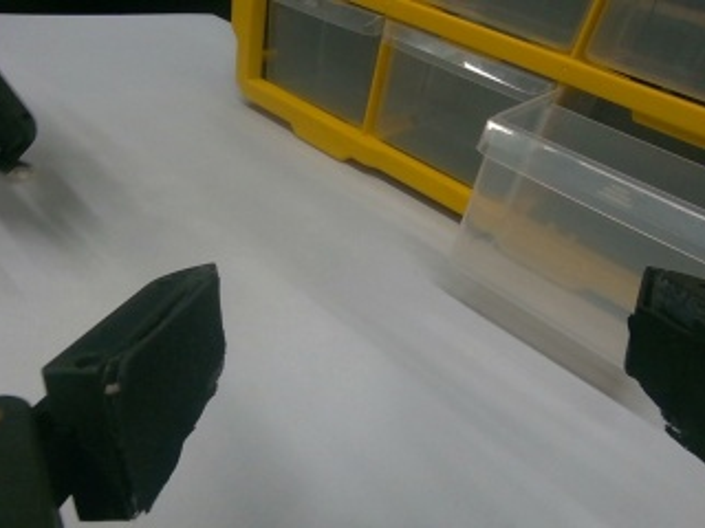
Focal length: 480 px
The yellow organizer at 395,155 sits 0.34 meters from the camera.
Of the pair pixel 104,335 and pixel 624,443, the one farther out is pixel 624,443.
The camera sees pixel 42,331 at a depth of 0.20 meters.
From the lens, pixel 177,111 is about 0.39 meters away.
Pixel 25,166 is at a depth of 0.21 meters.
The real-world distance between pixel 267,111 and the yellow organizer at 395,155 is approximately 0.14 meters.
